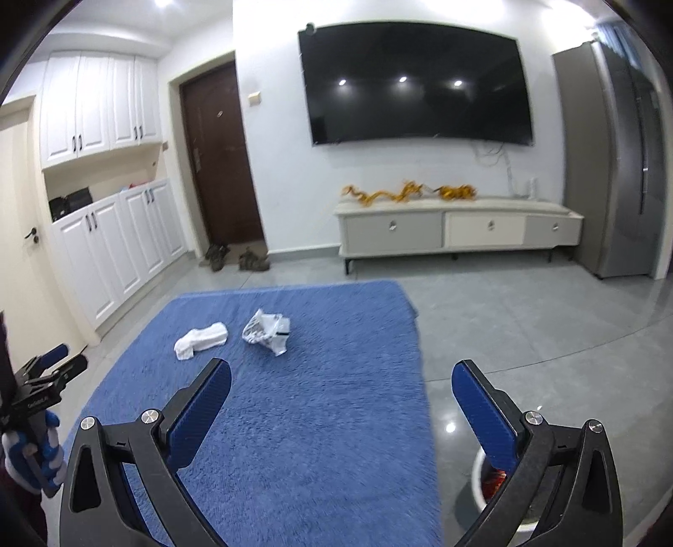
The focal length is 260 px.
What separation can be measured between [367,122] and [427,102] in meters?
0.419

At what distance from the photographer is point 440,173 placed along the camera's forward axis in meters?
1.533

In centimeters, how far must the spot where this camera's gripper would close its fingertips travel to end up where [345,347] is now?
27.5

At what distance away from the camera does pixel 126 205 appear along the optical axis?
155.1 cm

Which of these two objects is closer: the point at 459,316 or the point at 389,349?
the point at 389,349

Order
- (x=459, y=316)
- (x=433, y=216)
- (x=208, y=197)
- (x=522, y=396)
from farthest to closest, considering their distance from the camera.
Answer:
(x=208, y=197) → (x=433, y=216) → (x=459, y=316) → (x=522, y=396)

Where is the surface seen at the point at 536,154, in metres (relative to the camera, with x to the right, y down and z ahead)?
(1.459, -0.994, 1.335)

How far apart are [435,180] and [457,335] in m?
1.070

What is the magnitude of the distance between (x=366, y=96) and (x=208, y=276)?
180.7 cm

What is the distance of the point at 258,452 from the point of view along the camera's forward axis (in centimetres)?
24.9

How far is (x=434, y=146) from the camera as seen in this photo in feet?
4.753

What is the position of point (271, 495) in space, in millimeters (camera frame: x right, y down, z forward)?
(-74, 219, 200)

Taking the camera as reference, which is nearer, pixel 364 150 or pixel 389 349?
pixel 389 349

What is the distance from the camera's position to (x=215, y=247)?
2.087m

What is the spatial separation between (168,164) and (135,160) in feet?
1.255

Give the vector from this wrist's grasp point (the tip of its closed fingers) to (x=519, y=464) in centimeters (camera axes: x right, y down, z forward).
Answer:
(4.7, 1.2, -8.4)

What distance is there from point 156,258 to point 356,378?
2435 mm

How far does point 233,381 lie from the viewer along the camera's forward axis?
0.353m

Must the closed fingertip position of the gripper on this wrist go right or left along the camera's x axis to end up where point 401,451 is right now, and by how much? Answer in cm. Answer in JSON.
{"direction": "right", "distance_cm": 6.4}

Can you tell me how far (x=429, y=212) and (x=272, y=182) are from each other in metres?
1.083

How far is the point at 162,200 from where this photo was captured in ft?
6.619

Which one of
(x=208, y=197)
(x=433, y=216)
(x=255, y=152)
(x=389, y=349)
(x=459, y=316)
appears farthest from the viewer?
(x=208, y=197)

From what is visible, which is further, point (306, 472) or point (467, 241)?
point (467, 241)

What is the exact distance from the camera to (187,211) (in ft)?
7.426

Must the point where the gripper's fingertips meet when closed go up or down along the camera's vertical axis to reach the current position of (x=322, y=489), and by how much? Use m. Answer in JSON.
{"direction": "down", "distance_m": 0.170}

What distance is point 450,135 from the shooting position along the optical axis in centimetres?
134.9

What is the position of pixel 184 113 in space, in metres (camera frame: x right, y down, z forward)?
(-1.672, -1.848, 1.922)
